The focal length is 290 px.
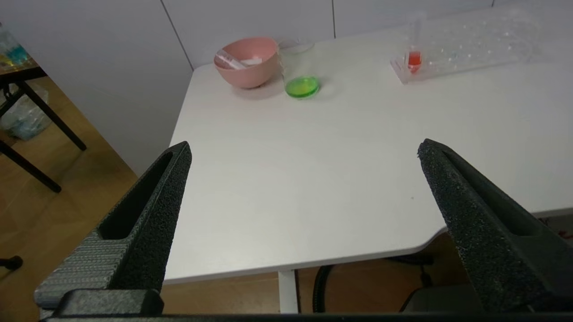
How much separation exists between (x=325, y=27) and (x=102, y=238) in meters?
0.778

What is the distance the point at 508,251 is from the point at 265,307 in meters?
1.085

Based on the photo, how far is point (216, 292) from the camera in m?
1.089

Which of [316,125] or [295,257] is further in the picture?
[316,125]

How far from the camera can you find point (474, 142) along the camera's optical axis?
453mm

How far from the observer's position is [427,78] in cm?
57.3

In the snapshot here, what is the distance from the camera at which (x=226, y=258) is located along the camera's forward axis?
1.331 feet

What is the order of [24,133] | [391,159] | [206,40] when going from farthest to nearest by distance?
1. [24,133]
2. [206,40]
3. [391,159]

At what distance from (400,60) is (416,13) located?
0.212 m

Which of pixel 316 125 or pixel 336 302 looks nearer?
pixel 316 125

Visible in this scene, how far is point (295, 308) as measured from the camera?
99.4 cm

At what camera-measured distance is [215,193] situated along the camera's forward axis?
0.486 m

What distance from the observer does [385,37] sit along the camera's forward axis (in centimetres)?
69.6

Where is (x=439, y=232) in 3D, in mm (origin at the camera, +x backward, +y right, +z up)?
(-375, 204, -97)

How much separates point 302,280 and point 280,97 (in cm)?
73.2

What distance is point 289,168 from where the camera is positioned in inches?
19.32

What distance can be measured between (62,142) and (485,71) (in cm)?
246.8

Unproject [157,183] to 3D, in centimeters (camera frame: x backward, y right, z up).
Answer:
(-9.6, -4.2, -0.8)

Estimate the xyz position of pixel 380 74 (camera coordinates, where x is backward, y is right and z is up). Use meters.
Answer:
(-0.610, 0.206, 0.179)

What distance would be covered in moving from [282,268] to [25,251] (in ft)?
5.809

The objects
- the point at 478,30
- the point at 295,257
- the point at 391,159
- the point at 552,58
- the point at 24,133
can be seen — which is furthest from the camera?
the point at 24,133

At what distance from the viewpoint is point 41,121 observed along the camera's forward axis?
217.8 cm

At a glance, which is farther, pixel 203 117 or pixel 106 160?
pixel 106 160
